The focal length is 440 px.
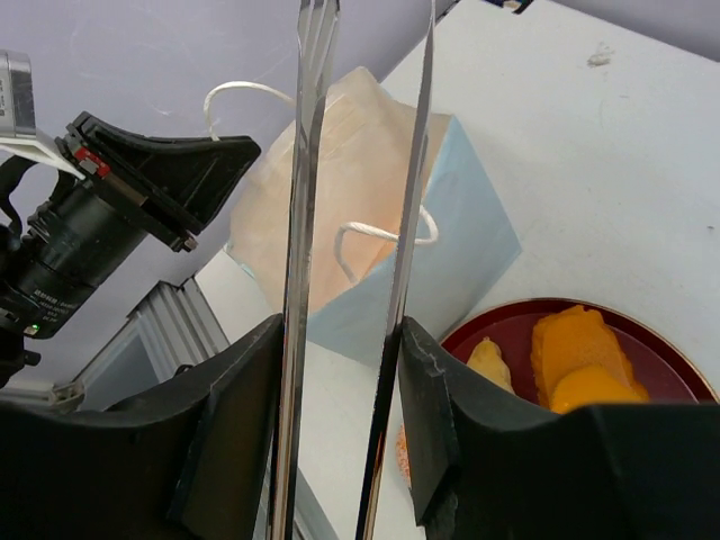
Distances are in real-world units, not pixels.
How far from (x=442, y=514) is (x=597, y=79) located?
2.100 ft

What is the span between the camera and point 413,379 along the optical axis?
0.355 feet

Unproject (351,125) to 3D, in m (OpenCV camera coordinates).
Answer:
(-0.007, -0.124, 0.360)

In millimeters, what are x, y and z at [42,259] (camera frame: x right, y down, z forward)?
(-205, -11, 281)

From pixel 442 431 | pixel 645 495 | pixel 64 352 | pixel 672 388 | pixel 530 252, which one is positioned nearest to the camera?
pixel 645 495

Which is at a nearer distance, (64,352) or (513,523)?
(513,523)

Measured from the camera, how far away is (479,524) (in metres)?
0.06

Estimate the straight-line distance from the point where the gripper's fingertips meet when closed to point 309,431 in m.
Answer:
0.47

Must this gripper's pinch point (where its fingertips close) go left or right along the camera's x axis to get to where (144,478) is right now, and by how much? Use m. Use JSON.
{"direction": "left", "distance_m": 0.021}

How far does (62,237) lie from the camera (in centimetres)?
28.0

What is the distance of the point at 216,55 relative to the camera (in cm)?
60.1

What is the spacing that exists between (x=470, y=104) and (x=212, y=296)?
0.51 metres

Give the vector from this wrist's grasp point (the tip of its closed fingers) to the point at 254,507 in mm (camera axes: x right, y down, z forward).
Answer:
(-19, 39, -45)

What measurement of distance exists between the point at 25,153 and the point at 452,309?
0.38 m

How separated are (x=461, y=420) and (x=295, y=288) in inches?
3.38

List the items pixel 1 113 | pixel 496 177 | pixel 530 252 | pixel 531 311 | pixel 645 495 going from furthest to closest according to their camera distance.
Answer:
pixel 496 177 > pixel 530 252 > pixel 531 311 > pixel 1 113 > pixel 645 495

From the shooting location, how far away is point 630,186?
0.50m

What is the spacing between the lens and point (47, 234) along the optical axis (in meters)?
0.28

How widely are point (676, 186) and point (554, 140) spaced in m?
0.15

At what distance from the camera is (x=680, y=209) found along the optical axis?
469 millimetres

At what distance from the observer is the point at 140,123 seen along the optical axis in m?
0.60

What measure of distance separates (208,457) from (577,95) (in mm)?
641

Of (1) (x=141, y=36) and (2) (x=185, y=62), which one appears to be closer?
(1) (x=141, y=36)

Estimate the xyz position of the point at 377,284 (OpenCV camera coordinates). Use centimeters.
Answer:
(1.3, 0.6, 33.6)

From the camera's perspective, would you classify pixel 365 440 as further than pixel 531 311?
Yes

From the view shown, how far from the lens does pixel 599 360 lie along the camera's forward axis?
41.0 cm

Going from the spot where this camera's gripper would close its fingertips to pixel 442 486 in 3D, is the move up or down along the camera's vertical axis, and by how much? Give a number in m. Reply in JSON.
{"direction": "down", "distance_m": 0.018}
